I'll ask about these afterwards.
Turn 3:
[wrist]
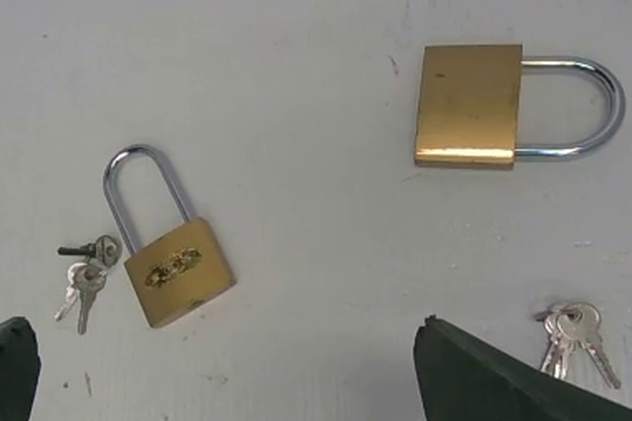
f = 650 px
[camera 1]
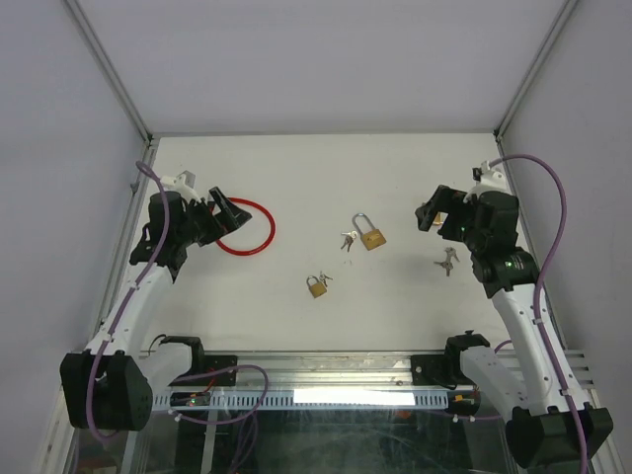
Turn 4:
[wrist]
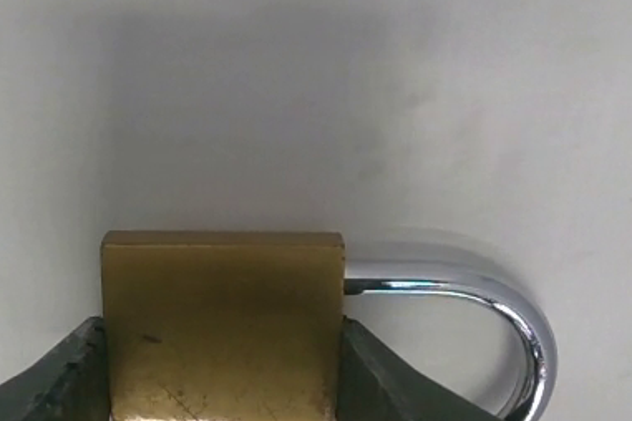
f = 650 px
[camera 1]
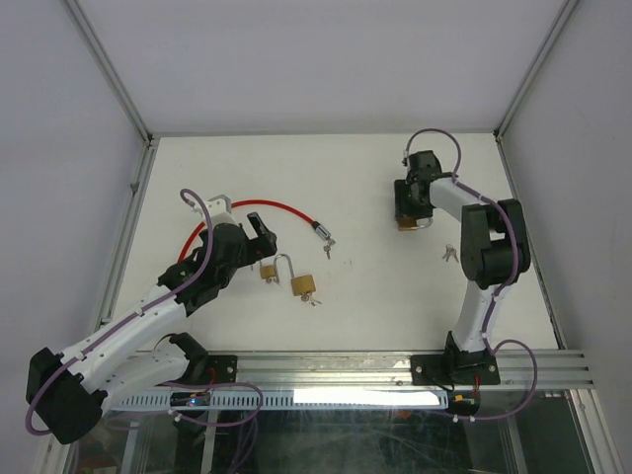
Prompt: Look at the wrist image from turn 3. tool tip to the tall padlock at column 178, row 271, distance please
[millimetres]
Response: 229 millimeters

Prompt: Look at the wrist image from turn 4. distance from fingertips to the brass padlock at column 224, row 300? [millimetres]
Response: 18 millimeters

